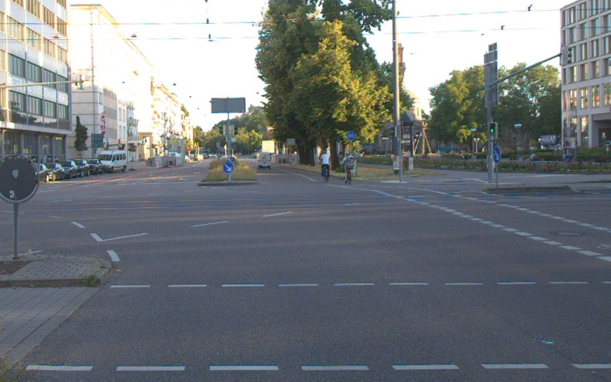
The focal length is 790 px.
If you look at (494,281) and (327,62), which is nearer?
(494,281)

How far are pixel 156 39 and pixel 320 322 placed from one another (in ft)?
65.2

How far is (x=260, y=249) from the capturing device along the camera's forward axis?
1349 cm

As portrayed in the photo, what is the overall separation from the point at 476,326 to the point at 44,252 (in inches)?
322

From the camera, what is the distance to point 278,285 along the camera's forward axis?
983 cm

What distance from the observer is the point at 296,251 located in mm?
13254

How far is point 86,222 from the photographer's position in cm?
1853

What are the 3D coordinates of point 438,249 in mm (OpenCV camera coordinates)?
(2212, 928, 13541)

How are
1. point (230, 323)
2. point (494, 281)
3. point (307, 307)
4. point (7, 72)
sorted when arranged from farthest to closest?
point (7, 72)
point (494, 281)
point (307, 307)
point (230, 323)

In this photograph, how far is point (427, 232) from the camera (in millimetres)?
16064

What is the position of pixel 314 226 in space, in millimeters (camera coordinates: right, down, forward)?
(190, 730, 17294)

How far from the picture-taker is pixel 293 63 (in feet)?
228

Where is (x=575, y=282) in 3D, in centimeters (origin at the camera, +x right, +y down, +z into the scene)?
(341, 109, 1035)

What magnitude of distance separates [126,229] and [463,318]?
10.1 m

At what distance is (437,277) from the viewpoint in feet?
35.0

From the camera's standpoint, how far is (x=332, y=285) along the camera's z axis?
9.91 metres

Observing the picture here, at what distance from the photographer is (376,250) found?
13.5 meters

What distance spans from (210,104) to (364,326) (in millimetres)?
39185

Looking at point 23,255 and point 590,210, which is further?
point 590,210

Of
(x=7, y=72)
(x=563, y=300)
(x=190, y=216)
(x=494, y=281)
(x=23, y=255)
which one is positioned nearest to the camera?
(x=563, y=300)

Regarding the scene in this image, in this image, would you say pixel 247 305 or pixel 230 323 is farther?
pixel 247 305

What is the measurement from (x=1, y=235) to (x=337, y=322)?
10.6 metres

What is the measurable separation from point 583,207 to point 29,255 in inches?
570
